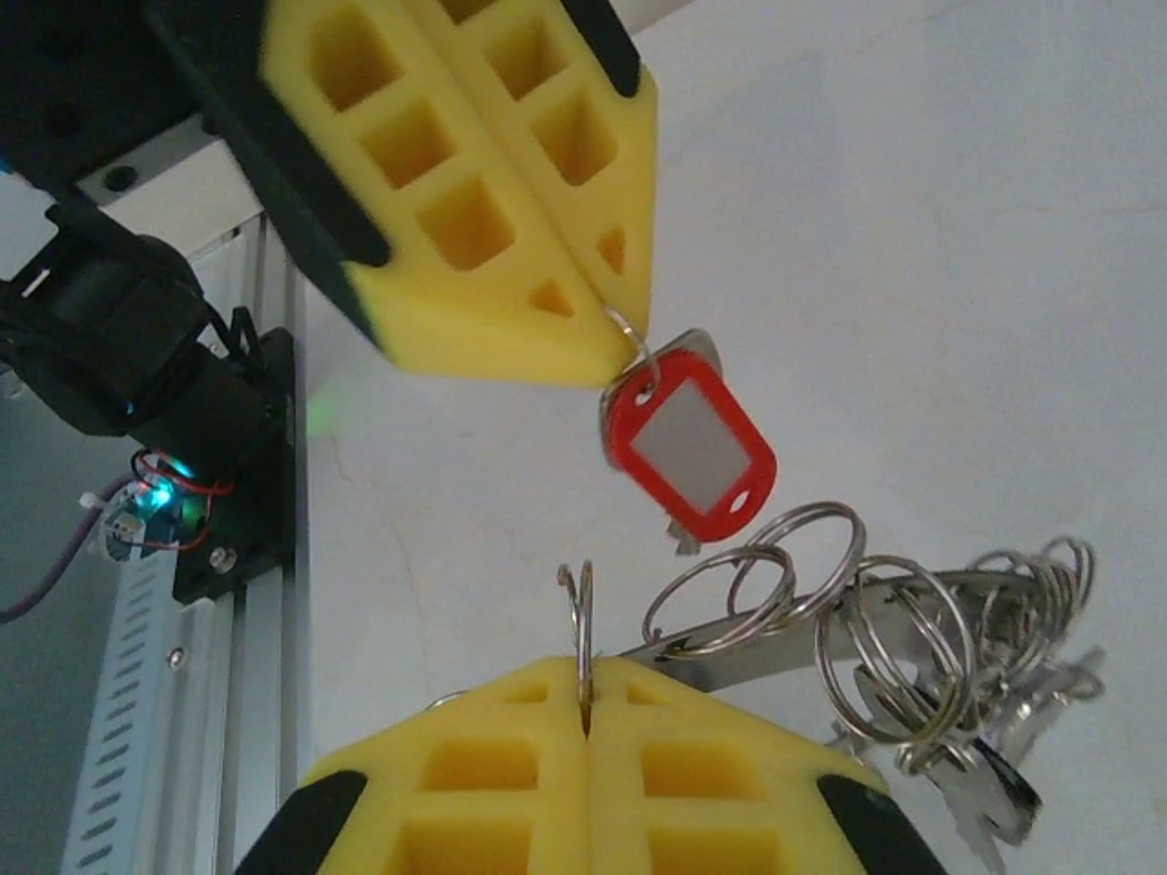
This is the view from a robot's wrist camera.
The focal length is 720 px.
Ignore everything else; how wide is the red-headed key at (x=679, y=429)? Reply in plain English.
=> For the red-headed key at (x=679, y=429), the width is 2.0 cm.
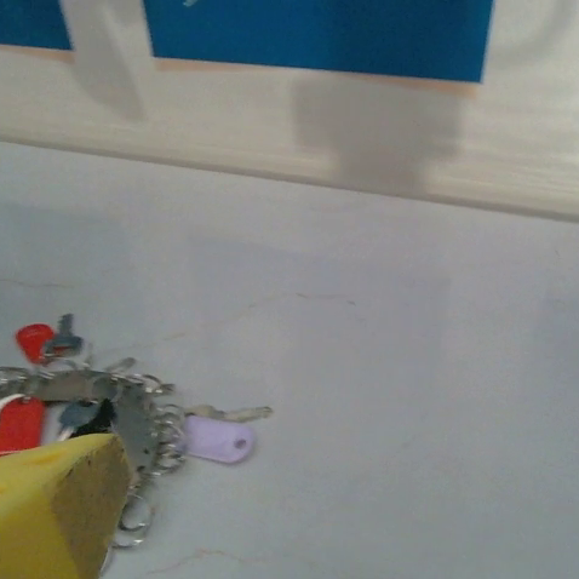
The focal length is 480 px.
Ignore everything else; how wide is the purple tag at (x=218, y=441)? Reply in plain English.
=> For the purple tag at (x=218, y=441), the width is 2.3 cm.
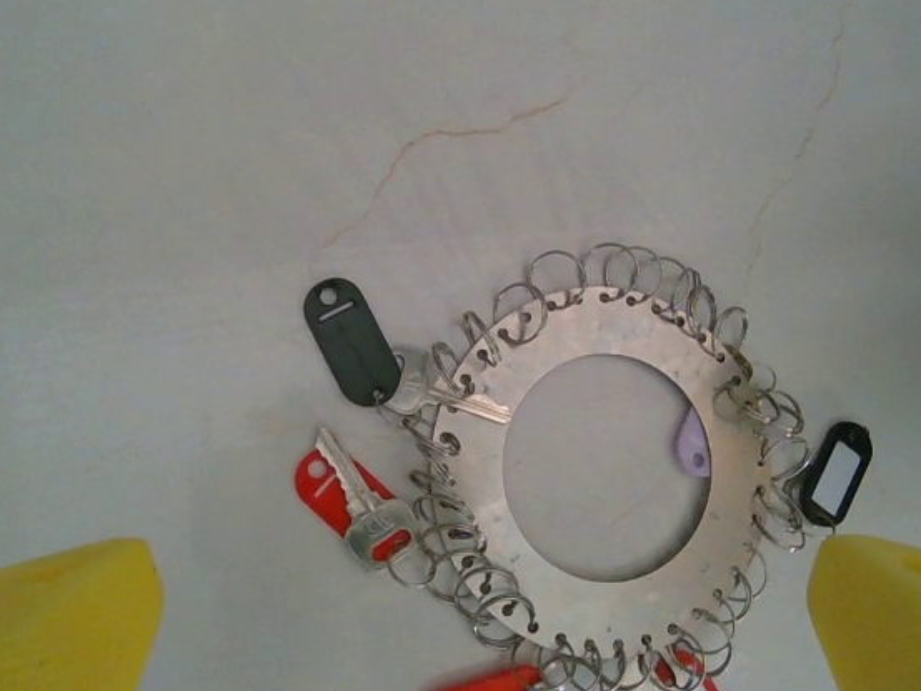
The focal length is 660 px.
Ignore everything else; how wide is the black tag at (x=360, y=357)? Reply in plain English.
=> For the black tag at (x=360, y=357), the width is 2.2 cm.
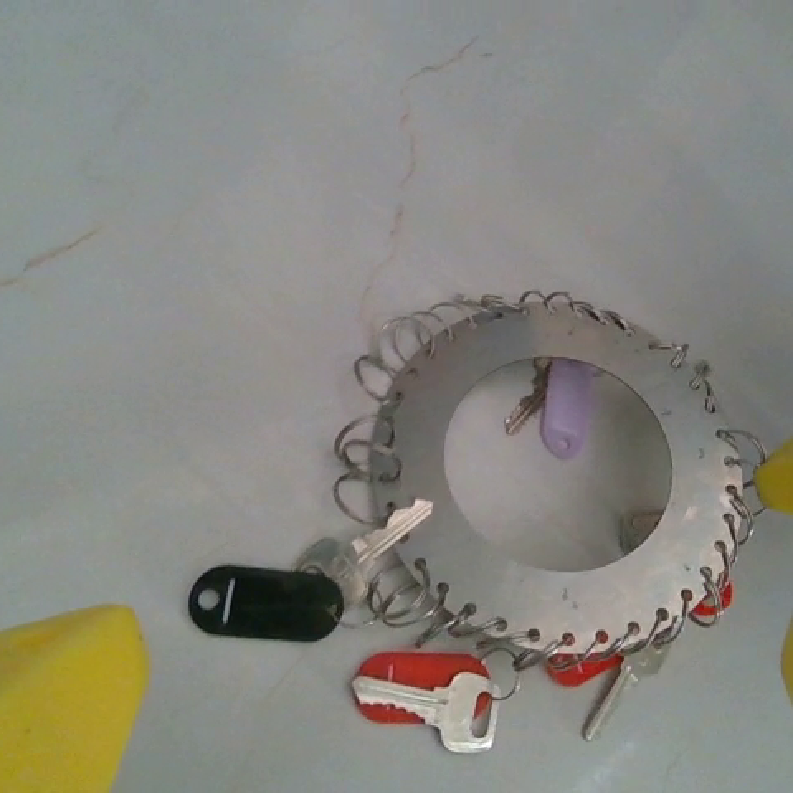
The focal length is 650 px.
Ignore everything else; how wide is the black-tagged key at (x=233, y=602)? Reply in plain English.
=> For the black-tagged key at (x=233, y=602), the width is 2.1 cm.
